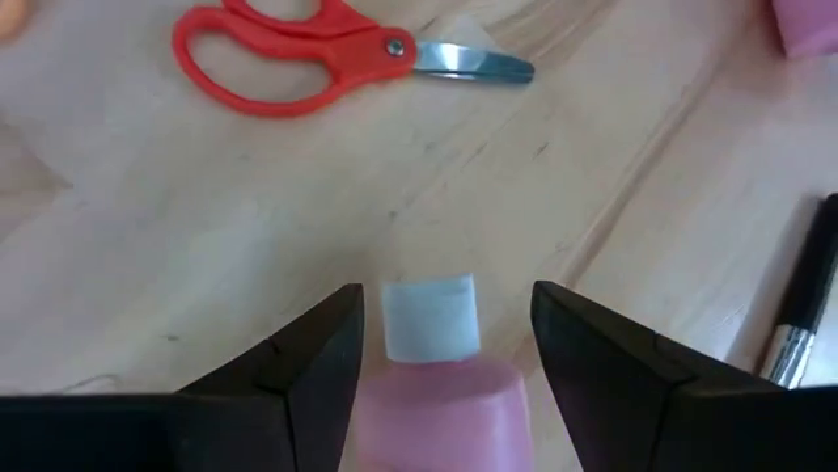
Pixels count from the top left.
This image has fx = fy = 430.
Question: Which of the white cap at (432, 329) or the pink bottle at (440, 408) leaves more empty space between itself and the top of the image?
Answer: The pink bottle

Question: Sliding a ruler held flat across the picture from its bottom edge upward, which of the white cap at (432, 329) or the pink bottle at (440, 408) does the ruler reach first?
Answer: The pink bottle

